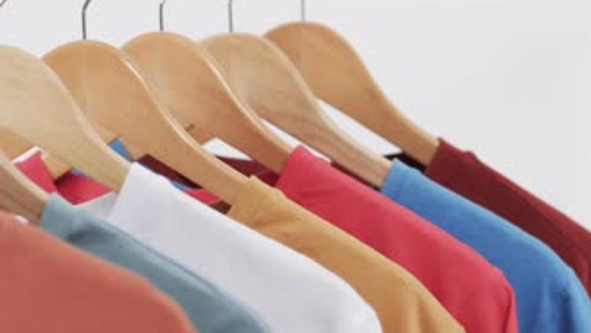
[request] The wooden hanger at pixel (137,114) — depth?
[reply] The distance between the camera and the wooden hanger at pixel (137,114) comes out to 5.1 ft.
